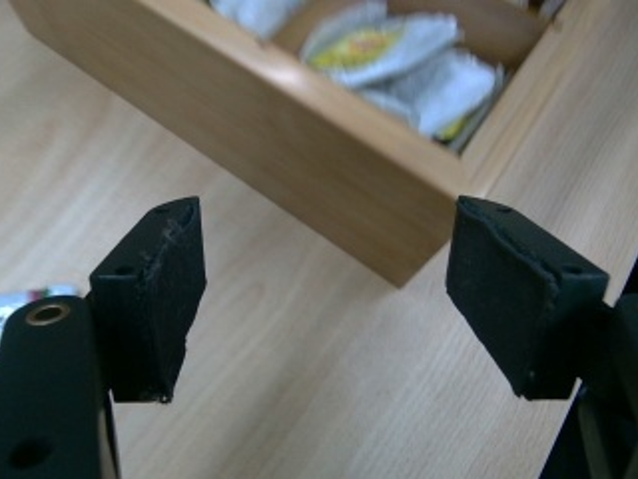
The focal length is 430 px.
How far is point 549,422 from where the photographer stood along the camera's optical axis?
0.555ft

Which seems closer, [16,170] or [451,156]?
[451,156]

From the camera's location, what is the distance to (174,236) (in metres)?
0.08

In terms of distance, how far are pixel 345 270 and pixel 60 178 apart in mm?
133

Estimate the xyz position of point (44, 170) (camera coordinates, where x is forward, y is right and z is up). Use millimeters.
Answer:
(188, -123, 31)

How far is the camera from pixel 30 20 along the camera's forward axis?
20.3cm

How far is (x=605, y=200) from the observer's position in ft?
0.70

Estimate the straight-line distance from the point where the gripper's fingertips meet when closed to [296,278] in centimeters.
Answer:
7.1

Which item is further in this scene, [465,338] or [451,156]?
[465,338]

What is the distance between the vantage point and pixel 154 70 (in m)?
0.17

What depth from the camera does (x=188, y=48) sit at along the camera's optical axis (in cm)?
14.0

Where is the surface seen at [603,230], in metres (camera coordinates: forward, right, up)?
(0.206, 0.132, 0.004)

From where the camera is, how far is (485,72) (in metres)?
0.16

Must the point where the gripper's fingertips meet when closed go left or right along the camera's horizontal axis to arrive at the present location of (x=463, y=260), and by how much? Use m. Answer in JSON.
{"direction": "right", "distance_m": 0.025}

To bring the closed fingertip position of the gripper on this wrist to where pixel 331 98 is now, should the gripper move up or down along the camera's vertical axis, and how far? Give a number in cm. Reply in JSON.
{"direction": "up", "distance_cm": 4.3}

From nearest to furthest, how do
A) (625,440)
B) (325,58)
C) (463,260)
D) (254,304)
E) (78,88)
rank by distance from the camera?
(625,440) → (463,260) → (325,58) → (254,304) → (78,88)

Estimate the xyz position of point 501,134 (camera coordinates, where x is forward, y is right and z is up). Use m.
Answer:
(0.127, 0.053, 0.030)

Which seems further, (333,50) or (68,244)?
(68,244)

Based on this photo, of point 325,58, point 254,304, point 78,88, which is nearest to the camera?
point 325,58

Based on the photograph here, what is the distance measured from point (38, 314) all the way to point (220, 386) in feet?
0.36

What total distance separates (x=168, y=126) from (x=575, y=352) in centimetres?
18.6

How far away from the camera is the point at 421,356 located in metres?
0.17

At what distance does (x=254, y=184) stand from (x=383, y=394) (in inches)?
4.00

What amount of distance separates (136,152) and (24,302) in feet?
0.26

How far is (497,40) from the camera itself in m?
0.16

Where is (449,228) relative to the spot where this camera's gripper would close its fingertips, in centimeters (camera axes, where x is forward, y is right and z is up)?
(1.8, 3.4, 0.5)

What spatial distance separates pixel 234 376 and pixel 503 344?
114mm
